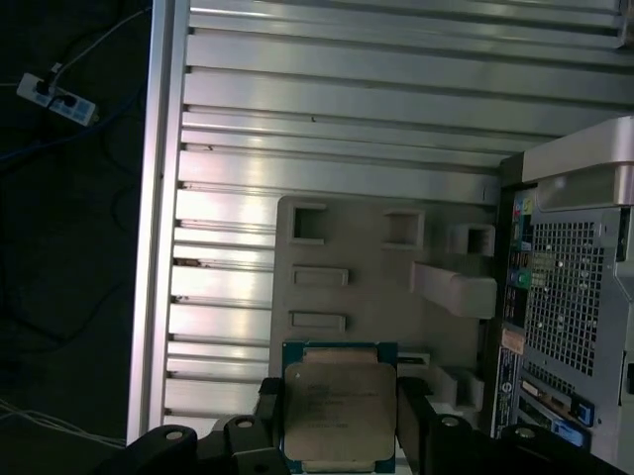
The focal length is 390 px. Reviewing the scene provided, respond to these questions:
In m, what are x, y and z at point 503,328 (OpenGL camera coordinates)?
(0.191, -0.086, -0.397)

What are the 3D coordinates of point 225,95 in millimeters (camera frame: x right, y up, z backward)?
(-93, 152, -402)

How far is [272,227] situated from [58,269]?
3.601 ft

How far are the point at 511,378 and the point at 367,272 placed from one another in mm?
184

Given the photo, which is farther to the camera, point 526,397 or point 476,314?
point 526,397

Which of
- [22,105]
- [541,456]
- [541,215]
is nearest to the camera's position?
[541,456]

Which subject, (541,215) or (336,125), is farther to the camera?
(336,125)

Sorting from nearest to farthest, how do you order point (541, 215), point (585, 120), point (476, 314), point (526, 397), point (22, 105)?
point (476, 314) → point (541, 215) → point (526, 397) → point (585, 120) → point (22, 105)

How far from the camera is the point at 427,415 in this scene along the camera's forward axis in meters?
0.122

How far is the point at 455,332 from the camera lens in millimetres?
409

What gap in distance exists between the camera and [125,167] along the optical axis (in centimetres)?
119.7

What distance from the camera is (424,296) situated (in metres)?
0.369

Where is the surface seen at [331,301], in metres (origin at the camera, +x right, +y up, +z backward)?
(0.016, -0.059, -0.402)

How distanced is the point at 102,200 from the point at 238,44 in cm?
98.4

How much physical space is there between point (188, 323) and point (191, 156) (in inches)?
6.78

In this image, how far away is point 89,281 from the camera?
120.5 cm

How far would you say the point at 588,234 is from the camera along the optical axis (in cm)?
28.7

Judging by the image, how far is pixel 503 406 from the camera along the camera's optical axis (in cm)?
40.1

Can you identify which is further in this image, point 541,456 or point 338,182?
point 338,182

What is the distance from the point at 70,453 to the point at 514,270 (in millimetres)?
1446

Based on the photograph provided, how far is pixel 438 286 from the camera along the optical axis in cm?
32.5

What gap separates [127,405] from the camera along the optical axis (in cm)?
122.3

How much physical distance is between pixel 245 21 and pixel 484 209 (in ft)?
1.042
